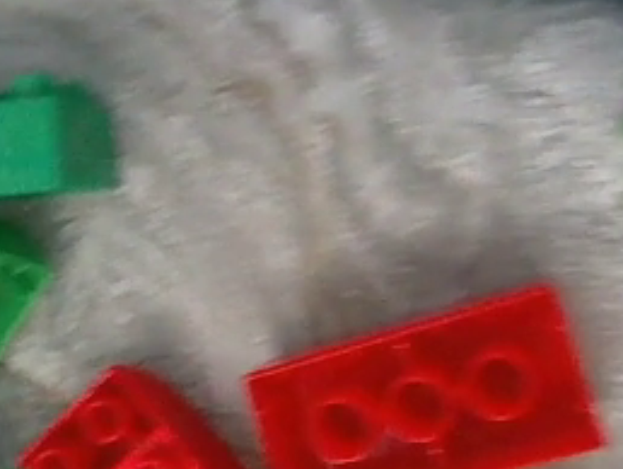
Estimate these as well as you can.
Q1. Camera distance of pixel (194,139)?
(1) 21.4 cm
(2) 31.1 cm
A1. 1

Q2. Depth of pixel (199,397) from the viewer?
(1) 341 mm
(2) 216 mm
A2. 2

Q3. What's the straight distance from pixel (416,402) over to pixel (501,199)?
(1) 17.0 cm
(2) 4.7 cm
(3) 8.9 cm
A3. 2

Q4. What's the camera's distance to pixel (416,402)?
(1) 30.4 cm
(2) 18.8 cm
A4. 2

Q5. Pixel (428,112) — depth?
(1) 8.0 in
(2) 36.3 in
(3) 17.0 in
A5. 1

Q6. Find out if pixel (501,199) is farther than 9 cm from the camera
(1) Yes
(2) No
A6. 1

